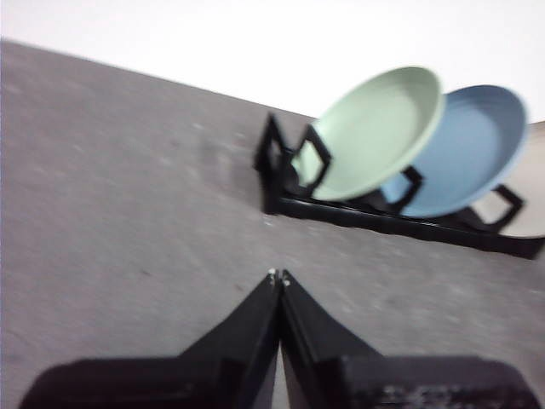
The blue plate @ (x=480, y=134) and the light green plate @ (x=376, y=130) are thirteen centimetres apart.
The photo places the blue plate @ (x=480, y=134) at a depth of forty-nine centimetres.
